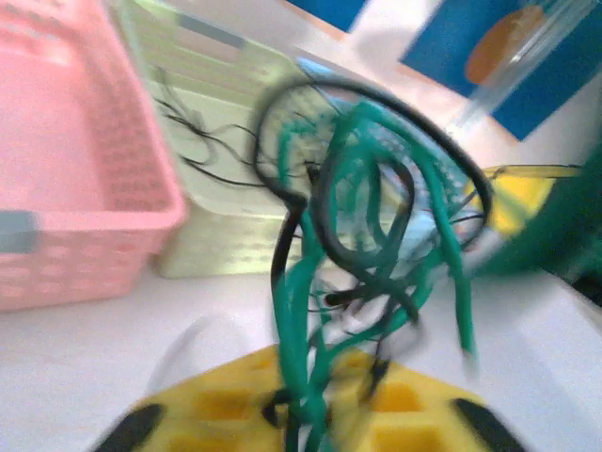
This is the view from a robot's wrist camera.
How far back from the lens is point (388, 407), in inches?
I'd estimate 2.8 inches.
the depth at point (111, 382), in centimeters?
Estimated at 19.2 centimeters.
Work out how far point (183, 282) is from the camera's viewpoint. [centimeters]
25.8 centimeters.
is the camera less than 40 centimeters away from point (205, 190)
yes
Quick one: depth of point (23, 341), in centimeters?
18.3 centimeters.
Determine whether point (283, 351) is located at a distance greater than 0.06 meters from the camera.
yes
